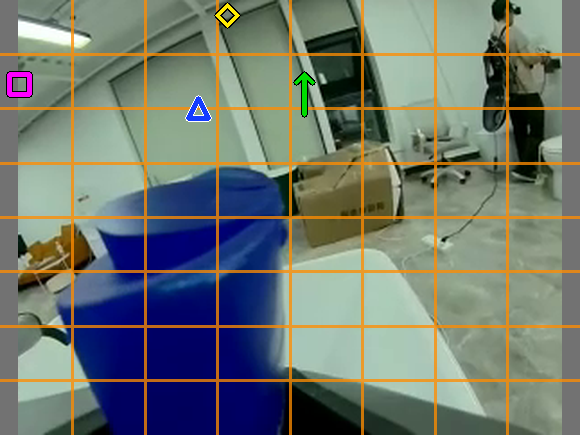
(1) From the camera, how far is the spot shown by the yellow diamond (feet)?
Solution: 9.8 ft
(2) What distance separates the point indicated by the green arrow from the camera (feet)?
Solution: 10.6 ft
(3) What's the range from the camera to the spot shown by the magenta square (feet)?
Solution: 7.7 ft
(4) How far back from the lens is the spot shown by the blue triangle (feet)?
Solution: 11.2 ft
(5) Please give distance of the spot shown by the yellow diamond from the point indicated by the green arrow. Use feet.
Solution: 4.0 ft
